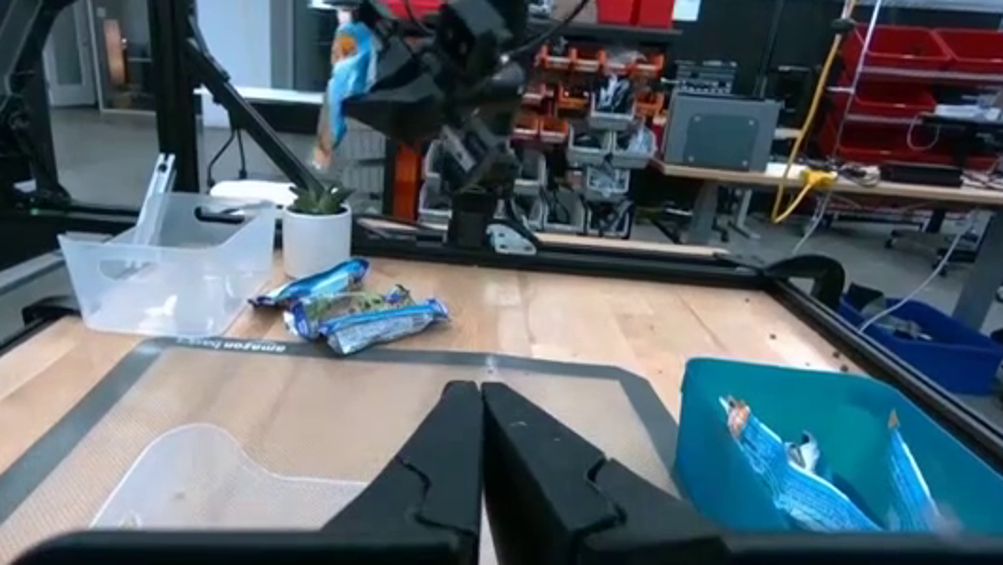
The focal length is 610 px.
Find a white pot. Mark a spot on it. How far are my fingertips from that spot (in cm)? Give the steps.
Where the fingertips would meet: at (481, 403), depth: about 10.9 cm
White pot: at (315, 232), depth: about 65.7 cm
Forward = object depth - fingertip depth = 65.7 - 10.9 = 54.8 cm
Right of the fingertips: about -12.6 cm
Down from the fingertips: about -9.1 cm
Distance = sqrt(forward^2 + right^2 + down^2) = sqrt(54.8^2 + (-12.6)^2 + (-9.1)^2) = 57.0 cm
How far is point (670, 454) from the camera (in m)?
0.427
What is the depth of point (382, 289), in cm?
66.6
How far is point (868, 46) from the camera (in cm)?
346.6
